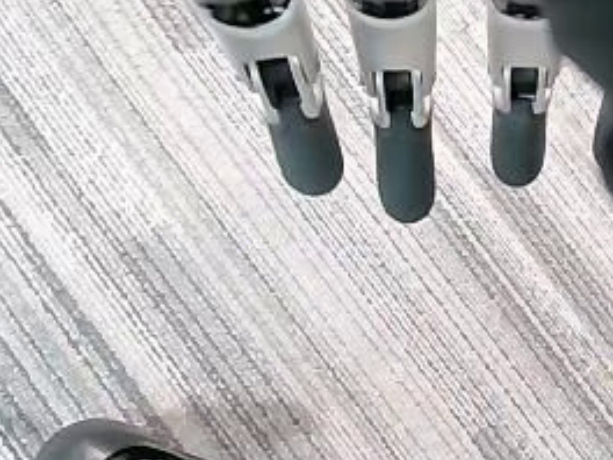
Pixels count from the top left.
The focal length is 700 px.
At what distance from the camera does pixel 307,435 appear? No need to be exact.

Approximately 18 inches.

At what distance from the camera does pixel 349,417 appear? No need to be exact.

Approximately 18 inches.

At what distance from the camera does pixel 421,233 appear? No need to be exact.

Approximately 20 inches.

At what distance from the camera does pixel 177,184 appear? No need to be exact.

Approximately 20 inches.

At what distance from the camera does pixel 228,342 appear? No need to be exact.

Approximately 19 inches.

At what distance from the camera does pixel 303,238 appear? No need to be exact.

Approximately 20 inches.

